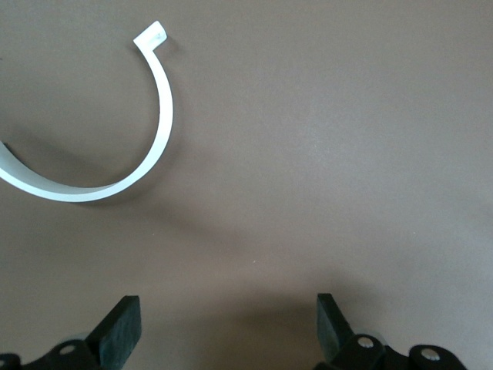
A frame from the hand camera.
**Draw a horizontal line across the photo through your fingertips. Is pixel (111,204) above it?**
Yes.

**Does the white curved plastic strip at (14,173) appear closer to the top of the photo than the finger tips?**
Yes.

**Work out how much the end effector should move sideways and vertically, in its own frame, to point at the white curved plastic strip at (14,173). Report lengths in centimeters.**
18.4 centimeters left / 6.8 centimeters up.

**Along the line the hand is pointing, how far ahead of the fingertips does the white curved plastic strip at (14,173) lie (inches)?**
3.4 inches.

